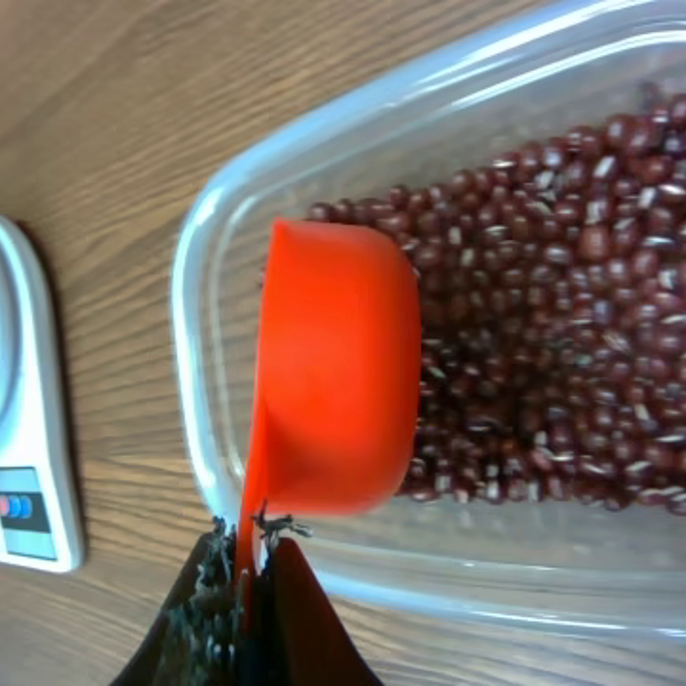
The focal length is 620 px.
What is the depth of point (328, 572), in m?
0.236
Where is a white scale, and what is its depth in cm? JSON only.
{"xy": [4, 477], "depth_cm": 37.1}
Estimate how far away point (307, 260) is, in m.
0.114
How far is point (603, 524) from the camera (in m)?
0.174
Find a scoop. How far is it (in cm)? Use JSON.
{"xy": [338, 353], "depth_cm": 10.7}
